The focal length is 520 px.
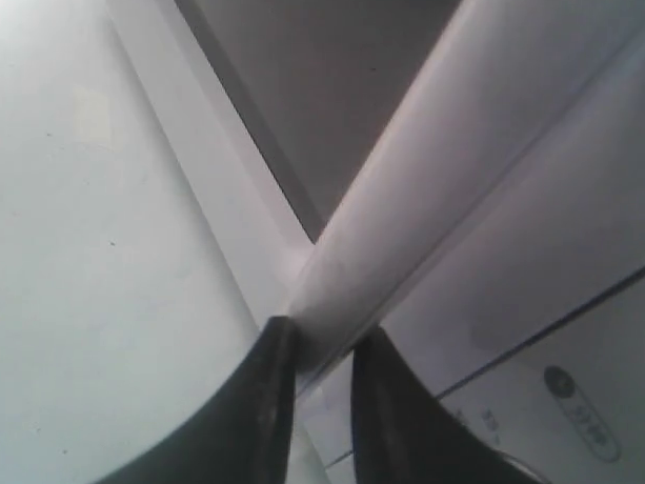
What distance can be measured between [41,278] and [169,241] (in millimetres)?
54

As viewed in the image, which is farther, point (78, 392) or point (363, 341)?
point (78, 392)

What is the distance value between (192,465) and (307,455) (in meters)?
0.151

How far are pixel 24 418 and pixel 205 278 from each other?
0.279 feet

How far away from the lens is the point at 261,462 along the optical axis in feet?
0.217

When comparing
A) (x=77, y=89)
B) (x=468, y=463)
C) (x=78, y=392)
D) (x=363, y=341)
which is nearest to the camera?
(x=468, y=463)

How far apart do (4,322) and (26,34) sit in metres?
0.173

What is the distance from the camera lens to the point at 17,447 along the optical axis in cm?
17.8

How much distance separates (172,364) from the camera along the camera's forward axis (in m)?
0.209

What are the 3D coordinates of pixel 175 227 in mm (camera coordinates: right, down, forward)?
(-70, -7, 247)

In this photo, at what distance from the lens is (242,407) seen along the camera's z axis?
8.0 cm

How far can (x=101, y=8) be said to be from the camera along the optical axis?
31.6cm

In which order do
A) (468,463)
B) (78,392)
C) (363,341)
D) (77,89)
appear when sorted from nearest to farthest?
(468,463), (363,341), (78,392), (77,89)

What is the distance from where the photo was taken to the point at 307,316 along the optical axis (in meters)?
0.106

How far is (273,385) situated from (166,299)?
14.9 centimetres

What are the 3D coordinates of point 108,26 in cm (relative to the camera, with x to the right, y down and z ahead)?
(-12.8, -12.9, 31.1)

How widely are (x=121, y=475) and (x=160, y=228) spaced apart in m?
0.192

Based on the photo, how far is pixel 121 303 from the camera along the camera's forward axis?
21.8 cm

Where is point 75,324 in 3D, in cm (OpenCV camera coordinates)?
(-9.7, 3.2, 20.7)

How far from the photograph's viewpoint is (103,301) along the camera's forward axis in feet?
0.709

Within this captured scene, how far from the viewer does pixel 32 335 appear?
20.1cm

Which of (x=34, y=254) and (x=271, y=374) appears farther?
(x=34, y=254)

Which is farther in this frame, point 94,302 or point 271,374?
point 94,302
